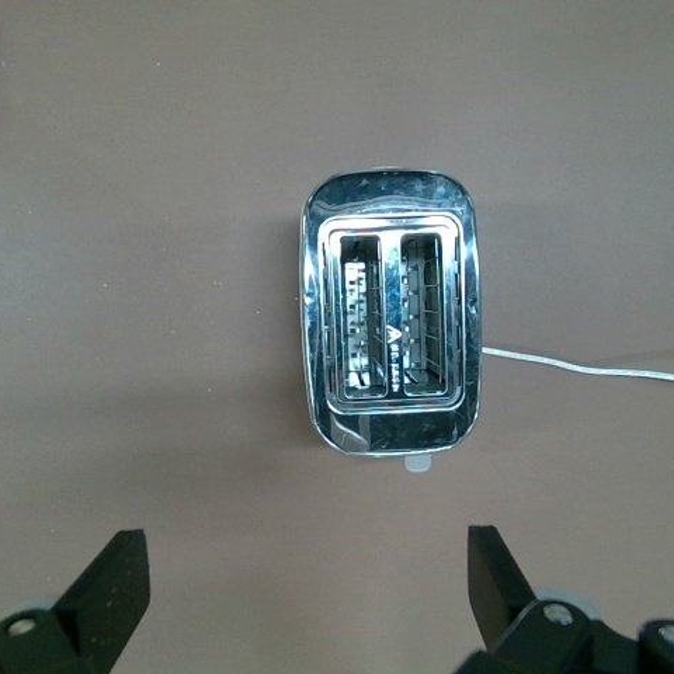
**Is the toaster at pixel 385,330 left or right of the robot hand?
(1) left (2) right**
2

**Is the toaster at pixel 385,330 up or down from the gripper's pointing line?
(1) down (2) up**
2

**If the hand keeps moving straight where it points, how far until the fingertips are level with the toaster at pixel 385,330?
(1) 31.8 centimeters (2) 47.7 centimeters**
1

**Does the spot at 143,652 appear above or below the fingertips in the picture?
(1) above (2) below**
2

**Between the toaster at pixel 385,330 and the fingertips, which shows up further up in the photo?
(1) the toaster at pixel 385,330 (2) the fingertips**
1

